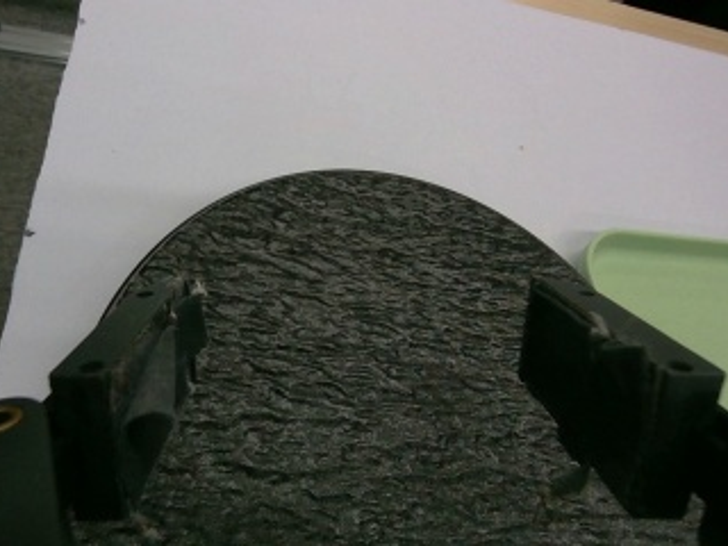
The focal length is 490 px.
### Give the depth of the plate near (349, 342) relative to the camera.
about 176mm

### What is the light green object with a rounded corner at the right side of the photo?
It appears to be a shallow tray or dish with a raised rim.

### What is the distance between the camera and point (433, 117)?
about 282mm

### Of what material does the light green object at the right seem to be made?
It seems to be made of plastic.

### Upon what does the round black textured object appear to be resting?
The round black textured object appears to be resting on a white sheet.

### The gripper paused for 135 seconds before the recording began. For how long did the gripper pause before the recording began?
The gripper paused for 135 seconds.

